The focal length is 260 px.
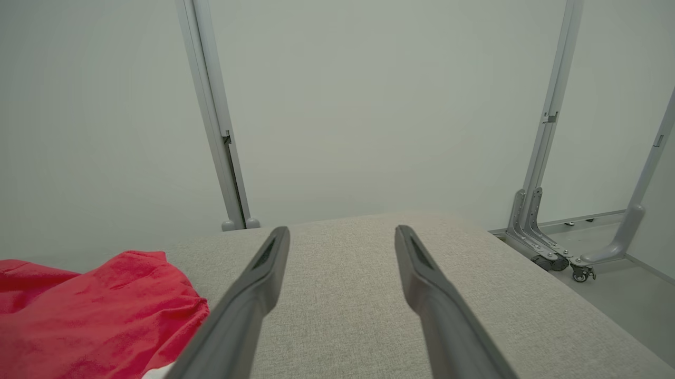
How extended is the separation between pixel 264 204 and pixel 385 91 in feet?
1.574

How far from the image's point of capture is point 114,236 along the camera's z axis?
739 millimetres

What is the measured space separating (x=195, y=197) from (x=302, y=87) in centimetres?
43.3

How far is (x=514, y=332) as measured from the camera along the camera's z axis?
239 mm

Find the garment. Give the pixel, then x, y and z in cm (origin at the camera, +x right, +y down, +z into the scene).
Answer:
[79, 306], at (-22.8, 10.2, 22.1)

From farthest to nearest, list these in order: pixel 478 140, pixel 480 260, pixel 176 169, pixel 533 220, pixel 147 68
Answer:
pixel 533 220
pixel 478 140
pixel 176 169
pixel 147 68
pixel 480 260

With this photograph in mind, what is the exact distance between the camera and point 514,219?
3.211 ft

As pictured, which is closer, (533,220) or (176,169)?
(176,169)

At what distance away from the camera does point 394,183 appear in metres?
0.835

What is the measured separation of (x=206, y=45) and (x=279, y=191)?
0.413m

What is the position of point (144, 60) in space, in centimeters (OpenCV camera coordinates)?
(-45.0, -30.8, 59.5)

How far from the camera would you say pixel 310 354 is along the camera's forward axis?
0.732 feet

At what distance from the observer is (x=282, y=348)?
0.229m

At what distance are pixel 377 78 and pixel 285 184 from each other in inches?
15.64

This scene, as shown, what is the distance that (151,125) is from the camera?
65.1cm

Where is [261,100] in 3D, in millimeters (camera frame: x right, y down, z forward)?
(-194, -235, 677)

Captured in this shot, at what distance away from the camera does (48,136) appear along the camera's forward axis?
0.613m
